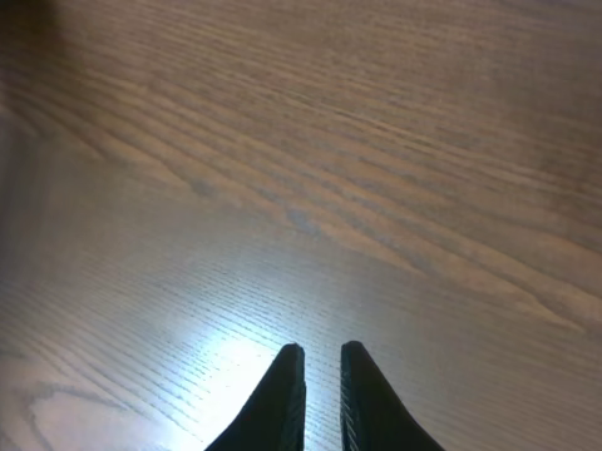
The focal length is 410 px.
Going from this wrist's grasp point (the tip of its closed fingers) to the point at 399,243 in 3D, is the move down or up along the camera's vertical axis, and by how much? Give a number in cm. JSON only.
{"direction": "up", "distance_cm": 2.2}

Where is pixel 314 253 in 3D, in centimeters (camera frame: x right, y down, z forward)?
(1.0, 2.0, 29.3)

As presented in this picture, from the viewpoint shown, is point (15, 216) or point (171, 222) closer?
point (171, 222)

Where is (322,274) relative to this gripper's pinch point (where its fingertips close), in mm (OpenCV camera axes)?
(12, 1, 196)

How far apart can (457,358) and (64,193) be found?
33.7 centimetres

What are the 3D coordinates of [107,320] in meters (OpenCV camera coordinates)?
(-0.157, 0.077, 0.335)

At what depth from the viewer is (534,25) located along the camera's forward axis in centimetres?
26.1

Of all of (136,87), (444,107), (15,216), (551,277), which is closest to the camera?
(551,277)

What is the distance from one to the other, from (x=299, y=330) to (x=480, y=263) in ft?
0.437

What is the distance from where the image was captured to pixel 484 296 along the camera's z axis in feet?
0.857

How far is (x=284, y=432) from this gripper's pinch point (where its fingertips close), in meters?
0.036

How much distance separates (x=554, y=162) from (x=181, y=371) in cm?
30.4

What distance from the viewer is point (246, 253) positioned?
30.6 centimetres

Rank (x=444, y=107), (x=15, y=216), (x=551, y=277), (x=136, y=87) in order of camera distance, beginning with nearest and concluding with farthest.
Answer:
(x=551, y=277)
(x=444, y=107)
(x=136, y=87)
(x=15, y=216)

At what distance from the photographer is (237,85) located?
31.5cm

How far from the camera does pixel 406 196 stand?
27.8 centimetres

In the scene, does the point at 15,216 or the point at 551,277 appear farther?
the point at 15,216

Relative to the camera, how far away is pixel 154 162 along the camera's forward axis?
331mm

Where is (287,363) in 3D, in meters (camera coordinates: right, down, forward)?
(-0.002, 0.027, 0.081)

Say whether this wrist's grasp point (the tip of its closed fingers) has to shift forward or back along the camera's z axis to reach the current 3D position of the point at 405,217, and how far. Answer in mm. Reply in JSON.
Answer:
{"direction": "forward", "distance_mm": 182}

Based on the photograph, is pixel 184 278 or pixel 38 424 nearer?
pixel 184 278

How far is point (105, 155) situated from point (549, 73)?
1.111 ft

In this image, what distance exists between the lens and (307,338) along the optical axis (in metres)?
0.291

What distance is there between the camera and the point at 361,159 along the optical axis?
287 mm

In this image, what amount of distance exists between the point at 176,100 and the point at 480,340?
28.7cm

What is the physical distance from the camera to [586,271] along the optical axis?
246 millimetres
